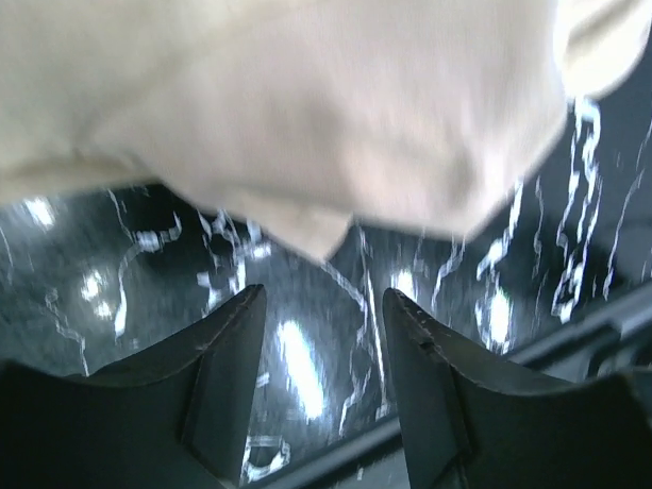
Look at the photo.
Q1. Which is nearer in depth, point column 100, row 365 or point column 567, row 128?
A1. point column 100, row 365

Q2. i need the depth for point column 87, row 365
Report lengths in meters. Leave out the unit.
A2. 0.155

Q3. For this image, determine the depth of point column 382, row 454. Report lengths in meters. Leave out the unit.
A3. 0.257

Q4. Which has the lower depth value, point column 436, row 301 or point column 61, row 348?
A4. point column 61, row 348

